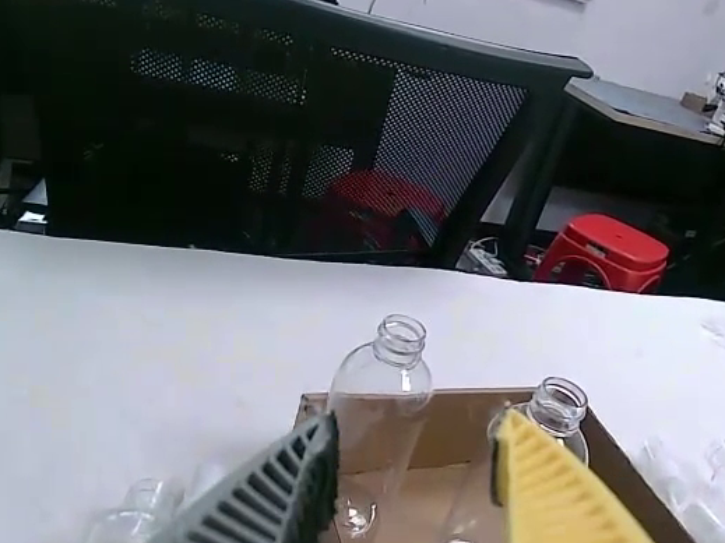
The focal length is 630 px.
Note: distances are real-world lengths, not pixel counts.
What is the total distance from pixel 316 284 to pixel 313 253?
0.219 metres

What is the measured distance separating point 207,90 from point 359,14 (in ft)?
0.500

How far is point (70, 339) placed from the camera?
1.192 feet

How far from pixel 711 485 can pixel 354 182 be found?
41.1 cm

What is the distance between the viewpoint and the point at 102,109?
0.566 metres

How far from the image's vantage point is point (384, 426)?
9.67 inches

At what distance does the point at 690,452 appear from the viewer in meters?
0.403

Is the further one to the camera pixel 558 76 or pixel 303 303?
pixel 558 76

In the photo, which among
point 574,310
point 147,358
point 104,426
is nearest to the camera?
point 104,426

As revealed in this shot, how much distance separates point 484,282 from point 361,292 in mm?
124

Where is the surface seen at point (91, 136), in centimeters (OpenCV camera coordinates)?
(-24.4, -12.2, 58.6)

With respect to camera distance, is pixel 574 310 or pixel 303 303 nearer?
pixel 303 303

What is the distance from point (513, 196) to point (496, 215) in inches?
4.05

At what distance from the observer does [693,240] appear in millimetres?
2282

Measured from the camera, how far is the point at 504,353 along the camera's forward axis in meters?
0.455

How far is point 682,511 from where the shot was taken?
0.349m

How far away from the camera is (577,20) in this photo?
7.096 feet

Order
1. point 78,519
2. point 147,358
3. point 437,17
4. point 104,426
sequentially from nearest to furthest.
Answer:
point 78,519, point 104,426, point 147,358, point 437,17

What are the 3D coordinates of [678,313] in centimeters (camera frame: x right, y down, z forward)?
(30.2, 4.0, 59.0)

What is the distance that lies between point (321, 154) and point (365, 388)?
1.309ft

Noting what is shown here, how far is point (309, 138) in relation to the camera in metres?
0.589

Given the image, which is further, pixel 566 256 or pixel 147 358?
pixel 566 256

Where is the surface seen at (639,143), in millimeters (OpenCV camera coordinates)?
(983, -457, 2222)
